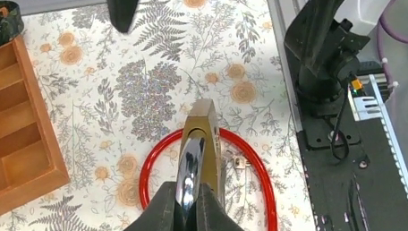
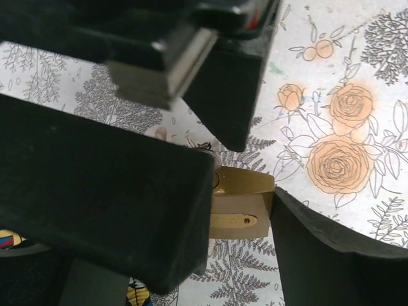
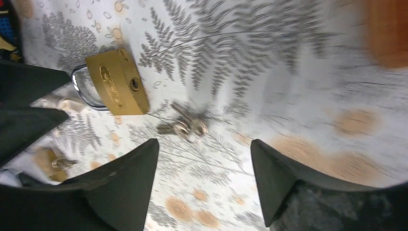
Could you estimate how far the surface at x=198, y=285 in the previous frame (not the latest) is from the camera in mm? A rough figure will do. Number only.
215
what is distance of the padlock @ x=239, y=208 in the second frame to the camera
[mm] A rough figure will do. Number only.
128
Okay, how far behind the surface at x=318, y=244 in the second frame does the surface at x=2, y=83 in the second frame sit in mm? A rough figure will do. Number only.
208
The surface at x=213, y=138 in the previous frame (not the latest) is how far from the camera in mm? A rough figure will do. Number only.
212
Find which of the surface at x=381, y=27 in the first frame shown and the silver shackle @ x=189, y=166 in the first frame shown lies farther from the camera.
surface at x=381, y=27 in the first frame shown
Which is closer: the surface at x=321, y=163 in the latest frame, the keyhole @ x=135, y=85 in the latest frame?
surface at x=321, y=163 in the latest frame
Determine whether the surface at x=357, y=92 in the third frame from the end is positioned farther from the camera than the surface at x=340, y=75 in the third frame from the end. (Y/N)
Y
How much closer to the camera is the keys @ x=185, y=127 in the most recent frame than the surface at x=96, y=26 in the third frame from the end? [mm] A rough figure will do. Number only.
480
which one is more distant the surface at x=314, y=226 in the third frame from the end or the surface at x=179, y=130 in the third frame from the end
surface at x=179, y=130 in the third frame from the end
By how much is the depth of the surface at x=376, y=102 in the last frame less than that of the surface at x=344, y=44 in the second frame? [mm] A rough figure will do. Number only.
53
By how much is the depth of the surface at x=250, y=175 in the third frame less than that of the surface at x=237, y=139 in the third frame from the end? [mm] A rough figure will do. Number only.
338
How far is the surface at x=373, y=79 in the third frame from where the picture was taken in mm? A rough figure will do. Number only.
125
